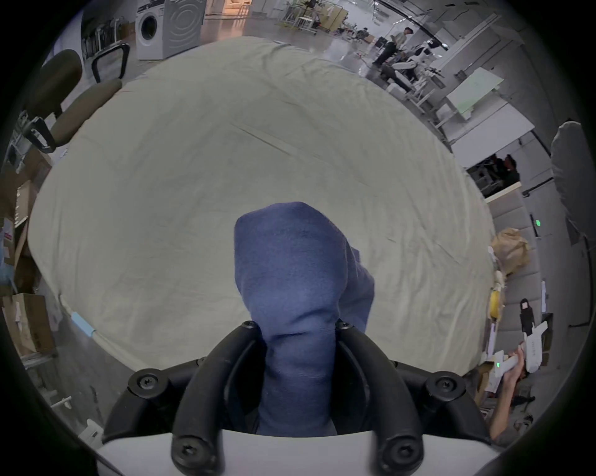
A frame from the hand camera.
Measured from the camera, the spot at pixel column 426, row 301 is 11 in away.
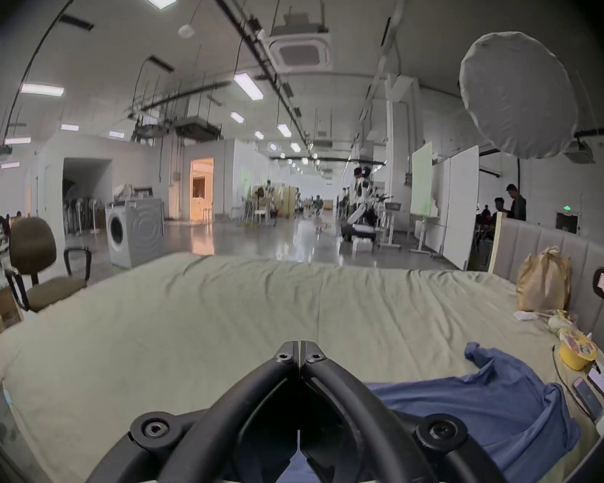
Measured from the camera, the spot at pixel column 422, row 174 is 143 in away.
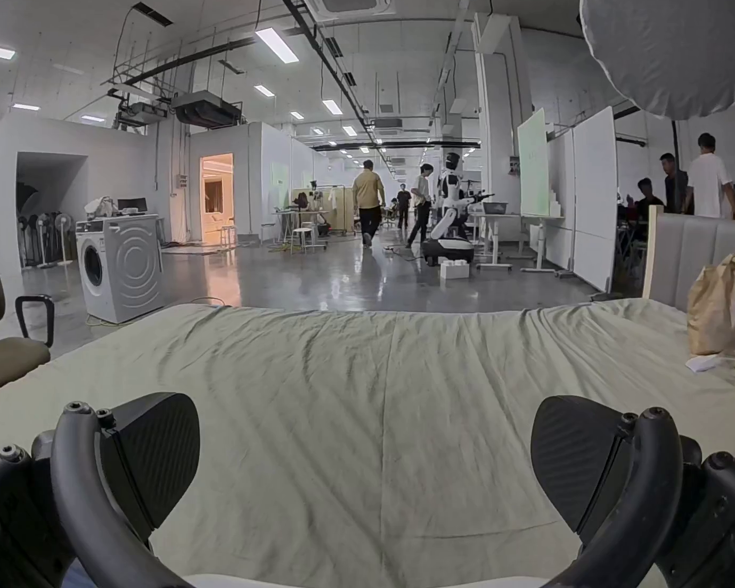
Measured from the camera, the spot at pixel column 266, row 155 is 246 in away.
